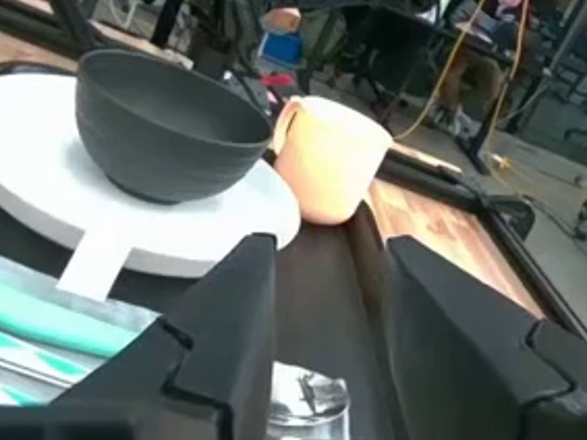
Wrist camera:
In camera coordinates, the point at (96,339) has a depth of 13.2 in.
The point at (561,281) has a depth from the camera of 124.7 in.
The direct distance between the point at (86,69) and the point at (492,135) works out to 159.2 in.
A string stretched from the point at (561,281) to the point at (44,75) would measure 118.3 in.
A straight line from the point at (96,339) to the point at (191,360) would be 11.2 in long.
